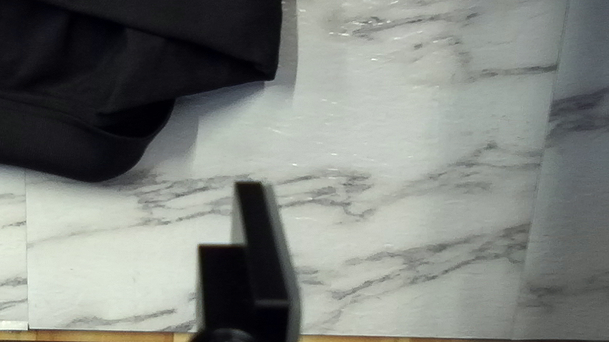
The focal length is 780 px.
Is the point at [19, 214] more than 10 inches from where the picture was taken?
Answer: Yep
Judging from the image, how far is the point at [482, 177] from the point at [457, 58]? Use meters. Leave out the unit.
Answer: 0.074
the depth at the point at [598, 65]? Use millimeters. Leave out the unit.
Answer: 486
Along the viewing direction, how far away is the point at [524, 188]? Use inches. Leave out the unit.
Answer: 19.5
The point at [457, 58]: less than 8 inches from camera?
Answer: Nope
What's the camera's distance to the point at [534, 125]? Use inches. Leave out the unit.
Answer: 19.2
